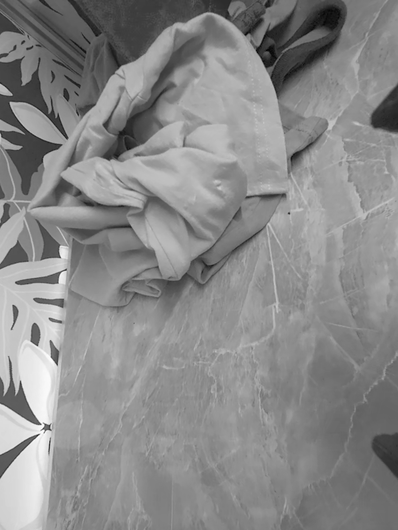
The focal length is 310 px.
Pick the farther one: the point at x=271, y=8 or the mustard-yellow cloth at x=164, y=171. point at x=271, y=8
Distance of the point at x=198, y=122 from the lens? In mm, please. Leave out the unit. 264
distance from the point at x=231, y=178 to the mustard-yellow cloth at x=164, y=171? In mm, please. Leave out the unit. 46
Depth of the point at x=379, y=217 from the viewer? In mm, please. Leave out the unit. 234
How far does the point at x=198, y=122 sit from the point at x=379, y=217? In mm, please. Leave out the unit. 153
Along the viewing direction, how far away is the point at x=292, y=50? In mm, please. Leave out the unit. 304
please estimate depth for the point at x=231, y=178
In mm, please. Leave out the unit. 238
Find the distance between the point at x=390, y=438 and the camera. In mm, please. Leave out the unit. 89
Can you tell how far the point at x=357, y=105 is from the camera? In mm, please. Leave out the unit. 277
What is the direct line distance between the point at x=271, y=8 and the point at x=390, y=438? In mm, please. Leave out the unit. 357
